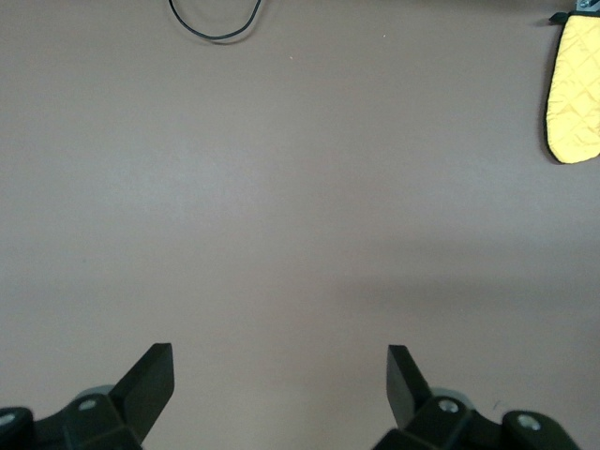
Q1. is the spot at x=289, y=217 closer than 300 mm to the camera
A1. no

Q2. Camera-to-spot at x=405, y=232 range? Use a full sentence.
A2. As far as I can tell, the spot at x=405, y=232 is 605 mm from the camera.

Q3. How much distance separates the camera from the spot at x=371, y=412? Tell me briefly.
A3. The spot at x=371, y=412 sits 624 mm from the camera.

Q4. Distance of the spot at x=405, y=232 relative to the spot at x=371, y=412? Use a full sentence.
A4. The real-world distance between the spot at x=371, y=412 and the spot at x=405, y=232 is approximately 318 mm.

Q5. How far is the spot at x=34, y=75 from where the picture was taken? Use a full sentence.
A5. In this image, the depth of the spot at x=34, y=75 is roughly 599 mm.

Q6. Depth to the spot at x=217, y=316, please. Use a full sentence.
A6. The z-distance from the camera to the spot at x=217, y=316 is 618 mm.

